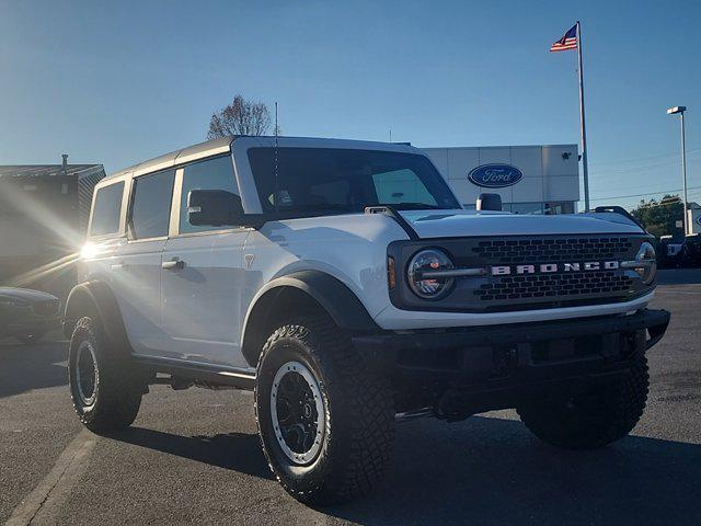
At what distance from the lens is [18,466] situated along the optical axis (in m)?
5.33

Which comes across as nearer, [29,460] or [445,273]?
[445,273]

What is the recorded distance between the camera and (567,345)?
13.4 feet

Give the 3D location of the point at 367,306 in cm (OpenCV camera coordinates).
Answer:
(8, 21, 395)

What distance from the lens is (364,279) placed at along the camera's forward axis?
3979 mm

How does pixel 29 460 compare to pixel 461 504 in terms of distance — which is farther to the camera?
pixel 29 460

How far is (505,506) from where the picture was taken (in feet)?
13.5

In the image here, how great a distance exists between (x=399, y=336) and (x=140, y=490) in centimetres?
198

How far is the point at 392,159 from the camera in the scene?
6.04 meters

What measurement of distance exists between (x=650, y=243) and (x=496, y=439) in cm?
182

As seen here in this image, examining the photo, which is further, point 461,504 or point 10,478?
point 10,478

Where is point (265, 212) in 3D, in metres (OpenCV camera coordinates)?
(-0.53, -0.32, 5.05)

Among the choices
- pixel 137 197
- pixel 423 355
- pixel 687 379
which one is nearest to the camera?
pixel 423 355

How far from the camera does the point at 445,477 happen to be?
4723 millimetres

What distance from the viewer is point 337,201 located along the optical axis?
5430mm

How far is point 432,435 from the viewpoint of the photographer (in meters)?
5.96

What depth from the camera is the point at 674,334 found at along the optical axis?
11484 mm

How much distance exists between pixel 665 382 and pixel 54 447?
541 centimetres

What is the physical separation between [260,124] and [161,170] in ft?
95.5

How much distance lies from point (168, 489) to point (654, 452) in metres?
3.04

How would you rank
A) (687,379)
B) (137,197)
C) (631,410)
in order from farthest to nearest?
(687,379) > (137,197) > (631,410)

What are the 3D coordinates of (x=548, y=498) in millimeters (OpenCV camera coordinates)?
(1048, 1245, 4250)

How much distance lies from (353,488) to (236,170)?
2.25 metres
